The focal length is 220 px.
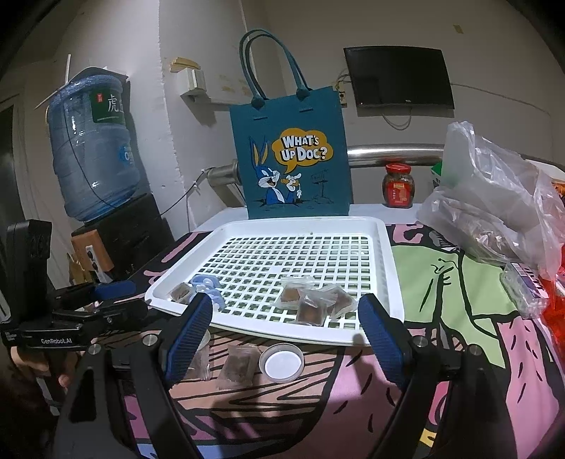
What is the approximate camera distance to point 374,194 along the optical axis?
4.945ft

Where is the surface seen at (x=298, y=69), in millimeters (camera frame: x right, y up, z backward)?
(33, 379, -385)

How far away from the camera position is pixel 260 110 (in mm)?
449

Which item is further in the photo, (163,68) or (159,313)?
(163,68)

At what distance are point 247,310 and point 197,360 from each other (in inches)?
3.33

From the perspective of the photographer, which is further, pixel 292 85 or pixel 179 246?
pixel 292 85

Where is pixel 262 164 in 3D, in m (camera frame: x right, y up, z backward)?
(-0.052, 0.176, -0.506)

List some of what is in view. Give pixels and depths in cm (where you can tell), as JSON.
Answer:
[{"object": "upright teal felt tote bag", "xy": [293, 155], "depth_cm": 47.7}, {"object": "red-lidded jar", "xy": [398, 185], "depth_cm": 44.6}, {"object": "grey plastic bag", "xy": [494, 205]}]

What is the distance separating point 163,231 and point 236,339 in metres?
0.51

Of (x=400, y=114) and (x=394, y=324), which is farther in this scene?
(x=400, y=114)

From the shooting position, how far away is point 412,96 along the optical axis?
3.493ft

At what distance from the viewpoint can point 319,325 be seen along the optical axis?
0.626ft

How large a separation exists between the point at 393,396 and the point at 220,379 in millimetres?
156

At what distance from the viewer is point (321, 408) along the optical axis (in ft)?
0.43

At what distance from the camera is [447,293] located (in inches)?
7.95

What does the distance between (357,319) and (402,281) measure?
9.6cm

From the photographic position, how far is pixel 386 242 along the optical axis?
0.28 meters

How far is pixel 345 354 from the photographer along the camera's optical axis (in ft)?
0.58
